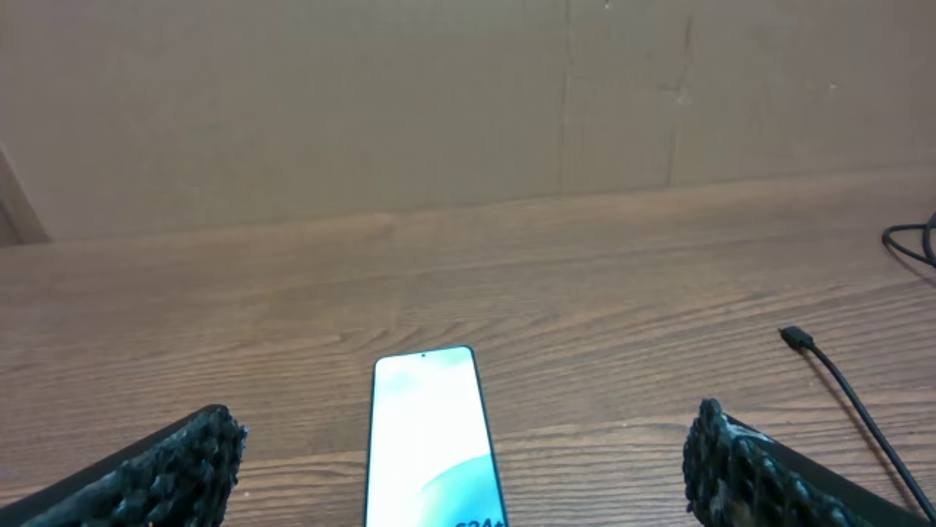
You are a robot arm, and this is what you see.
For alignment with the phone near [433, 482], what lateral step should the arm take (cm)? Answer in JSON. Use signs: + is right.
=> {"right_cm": -1.9}
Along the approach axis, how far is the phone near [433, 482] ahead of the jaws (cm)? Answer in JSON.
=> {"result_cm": 11.5}
